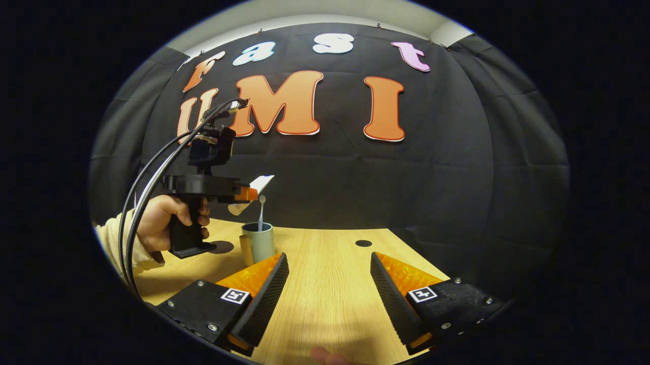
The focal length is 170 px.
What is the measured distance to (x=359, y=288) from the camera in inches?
9.93

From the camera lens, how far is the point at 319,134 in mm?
513

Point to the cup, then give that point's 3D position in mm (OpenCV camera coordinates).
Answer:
[259, 242], at (-147, 140, 318)

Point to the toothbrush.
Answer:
(261, 212)

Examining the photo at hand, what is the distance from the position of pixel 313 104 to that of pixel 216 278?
0.62 metres

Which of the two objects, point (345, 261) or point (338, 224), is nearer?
point (345, 261)

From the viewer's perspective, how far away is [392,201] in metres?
0.57

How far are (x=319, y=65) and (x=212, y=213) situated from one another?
0.83m

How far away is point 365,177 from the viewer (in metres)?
0.55

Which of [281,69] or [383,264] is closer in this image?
[383,264]

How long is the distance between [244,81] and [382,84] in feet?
1.75

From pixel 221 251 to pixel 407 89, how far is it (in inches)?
34.83

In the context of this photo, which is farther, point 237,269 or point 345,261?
point 345,261

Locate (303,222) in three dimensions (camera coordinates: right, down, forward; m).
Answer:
(-0.084, 0.153, 0.592)

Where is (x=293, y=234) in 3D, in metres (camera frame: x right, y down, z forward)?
(-0.115, 0.190, 0.534)

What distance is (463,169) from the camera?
49.8 centimetres

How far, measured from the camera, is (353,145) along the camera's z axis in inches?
20.57

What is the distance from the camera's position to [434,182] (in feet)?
1.77

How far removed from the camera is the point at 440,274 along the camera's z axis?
253 mm
